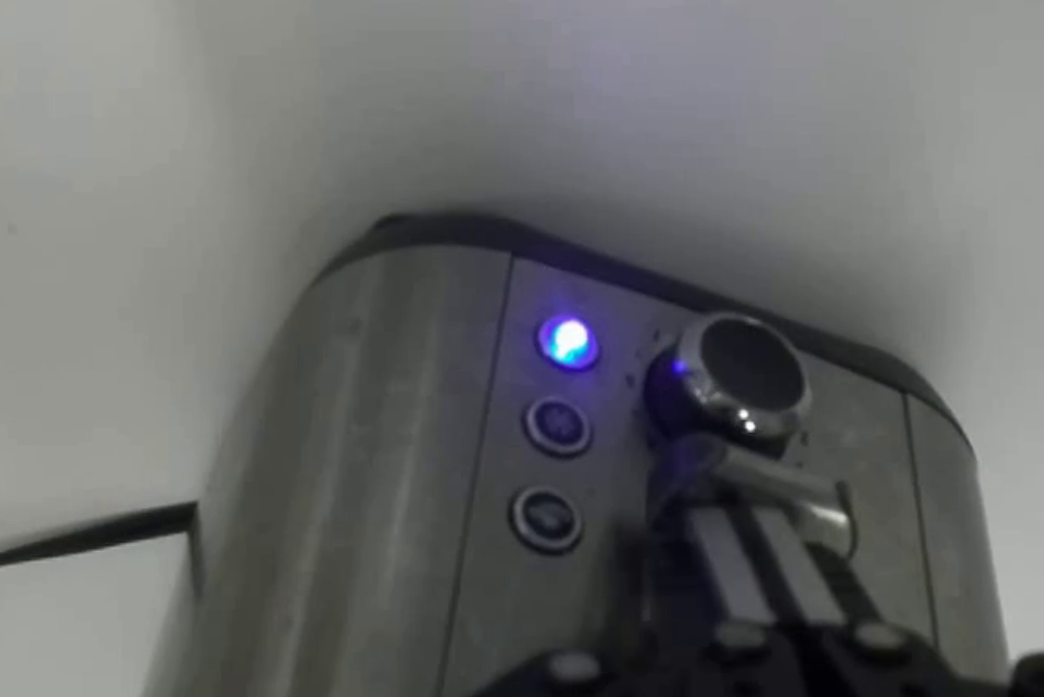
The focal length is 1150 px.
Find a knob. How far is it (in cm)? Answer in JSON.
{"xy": [753, 368], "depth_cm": 19.4}
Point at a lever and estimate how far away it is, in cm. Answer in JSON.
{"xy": [772, 488], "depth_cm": 17.7}
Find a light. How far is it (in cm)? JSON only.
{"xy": [571, 342], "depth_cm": 20.2}
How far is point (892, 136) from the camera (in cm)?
21.4
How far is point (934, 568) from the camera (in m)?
0.197
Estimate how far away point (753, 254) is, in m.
0.236
